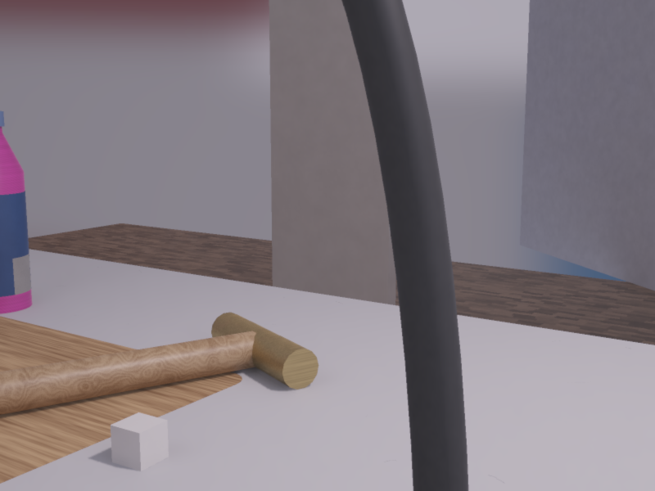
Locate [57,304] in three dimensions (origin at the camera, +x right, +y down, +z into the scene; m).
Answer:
(-0.247, 0.054, 0.757)

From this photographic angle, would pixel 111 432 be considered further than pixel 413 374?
Yes

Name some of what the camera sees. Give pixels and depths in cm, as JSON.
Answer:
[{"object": "hammer", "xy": [161, 367], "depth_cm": 52.6}]

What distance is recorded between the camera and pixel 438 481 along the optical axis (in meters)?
0.195

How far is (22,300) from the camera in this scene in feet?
2.407

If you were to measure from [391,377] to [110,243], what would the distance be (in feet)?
18.289

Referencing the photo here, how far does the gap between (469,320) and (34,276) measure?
1.532 feet

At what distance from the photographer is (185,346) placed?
0.541 metres

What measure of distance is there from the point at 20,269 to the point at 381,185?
2.274 m

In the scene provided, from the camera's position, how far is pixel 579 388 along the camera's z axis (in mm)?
534

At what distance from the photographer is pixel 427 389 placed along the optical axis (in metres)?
0.193

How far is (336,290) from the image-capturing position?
3.118 m

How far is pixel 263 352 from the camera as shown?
0.547 meters

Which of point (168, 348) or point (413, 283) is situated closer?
point (413, 283)

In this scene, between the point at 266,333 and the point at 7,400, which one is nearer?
the point at 7,400

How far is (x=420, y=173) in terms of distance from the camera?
189 mm

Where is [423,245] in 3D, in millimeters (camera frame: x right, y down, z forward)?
(22, 0, 190)

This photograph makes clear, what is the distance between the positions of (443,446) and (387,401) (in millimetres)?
321
